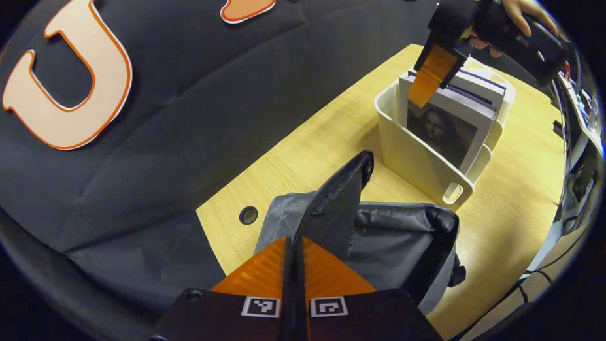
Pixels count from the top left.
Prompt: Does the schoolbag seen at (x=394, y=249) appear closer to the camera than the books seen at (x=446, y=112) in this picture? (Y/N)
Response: N

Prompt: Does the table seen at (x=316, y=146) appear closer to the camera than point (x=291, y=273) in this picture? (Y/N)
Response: N

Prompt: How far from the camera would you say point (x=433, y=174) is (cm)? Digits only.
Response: 32.2

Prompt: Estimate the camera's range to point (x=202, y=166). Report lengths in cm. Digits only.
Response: 46.4

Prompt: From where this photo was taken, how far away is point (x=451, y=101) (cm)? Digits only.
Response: 22.0

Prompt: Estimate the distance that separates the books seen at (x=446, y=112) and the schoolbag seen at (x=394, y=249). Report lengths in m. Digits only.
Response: 0.281

